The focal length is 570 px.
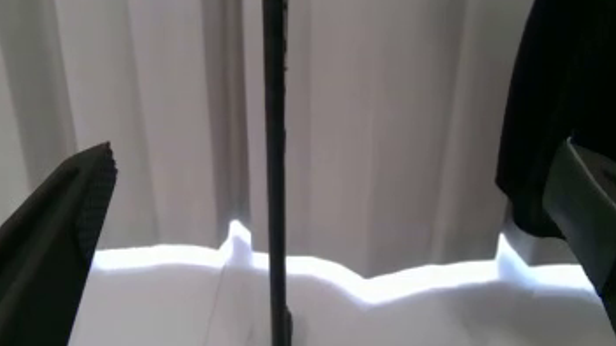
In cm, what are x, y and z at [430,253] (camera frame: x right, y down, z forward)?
(25.1, 16.7, 119.1)

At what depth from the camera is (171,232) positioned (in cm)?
123.7

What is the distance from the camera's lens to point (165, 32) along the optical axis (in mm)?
1024

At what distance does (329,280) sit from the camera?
1209mm

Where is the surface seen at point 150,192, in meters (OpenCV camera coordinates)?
(-0.334, 0.041, 1.185)

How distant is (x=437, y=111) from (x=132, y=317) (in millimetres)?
696

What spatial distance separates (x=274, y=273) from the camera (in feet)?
2.603

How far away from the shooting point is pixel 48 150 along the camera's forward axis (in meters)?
1.109

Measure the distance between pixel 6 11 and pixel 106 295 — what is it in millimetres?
568

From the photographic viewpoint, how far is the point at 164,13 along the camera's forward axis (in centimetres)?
100.8

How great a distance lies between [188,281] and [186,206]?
0.160 meters

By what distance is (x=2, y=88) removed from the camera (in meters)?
1.029

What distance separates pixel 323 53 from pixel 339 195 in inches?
11.35

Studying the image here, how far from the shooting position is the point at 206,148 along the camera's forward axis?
1.154 metres

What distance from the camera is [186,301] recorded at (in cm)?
112.6

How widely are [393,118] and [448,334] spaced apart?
0.426 m

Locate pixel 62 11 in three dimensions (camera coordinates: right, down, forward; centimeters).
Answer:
(-43.5, -28.5, 98.4)

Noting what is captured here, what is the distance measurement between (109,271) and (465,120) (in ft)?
2.569
